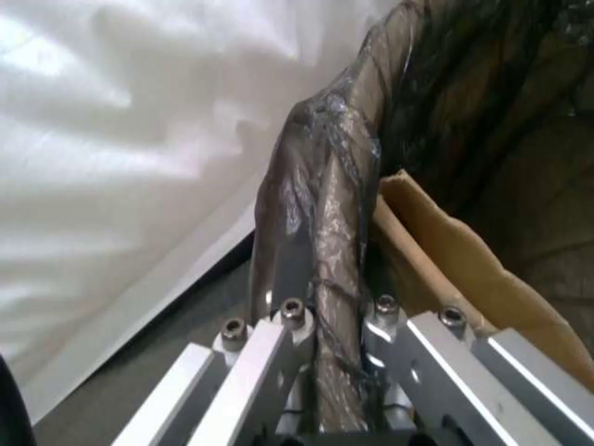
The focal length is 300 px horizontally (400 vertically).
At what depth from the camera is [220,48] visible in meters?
0.24

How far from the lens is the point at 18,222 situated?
0.679 feet

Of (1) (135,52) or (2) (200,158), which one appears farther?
(2) (200,158)

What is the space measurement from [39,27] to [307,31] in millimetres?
189

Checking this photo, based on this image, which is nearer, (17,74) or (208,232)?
(17,74)

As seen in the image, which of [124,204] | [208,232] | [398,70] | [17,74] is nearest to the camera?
[398,70]

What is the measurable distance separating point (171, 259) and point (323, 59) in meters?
0.20

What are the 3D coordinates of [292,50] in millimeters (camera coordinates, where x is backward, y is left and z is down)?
(-263, 3, -114)

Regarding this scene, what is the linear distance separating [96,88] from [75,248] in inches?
3.77

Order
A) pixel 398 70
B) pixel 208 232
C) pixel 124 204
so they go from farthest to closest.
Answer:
pixel 208 232 > pixel 124 204 > pixel 398 70

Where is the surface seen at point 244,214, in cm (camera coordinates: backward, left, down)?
(-31.9, 5.5, -0.9)

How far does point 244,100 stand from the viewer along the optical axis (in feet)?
0.86

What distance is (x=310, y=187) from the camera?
122mm

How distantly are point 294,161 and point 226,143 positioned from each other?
0.16m

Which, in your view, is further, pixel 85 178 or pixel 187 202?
pixel 187 202

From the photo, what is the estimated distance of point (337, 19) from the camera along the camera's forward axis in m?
0.27

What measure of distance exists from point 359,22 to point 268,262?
0.737 ft

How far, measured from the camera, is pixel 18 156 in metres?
0.20

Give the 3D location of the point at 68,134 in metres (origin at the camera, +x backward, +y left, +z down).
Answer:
(-0.207, 0.157, -0.047)

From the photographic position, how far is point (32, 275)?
0.23 meters

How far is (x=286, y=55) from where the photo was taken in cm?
26.3

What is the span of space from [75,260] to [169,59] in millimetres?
143

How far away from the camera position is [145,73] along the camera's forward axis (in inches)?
8.56
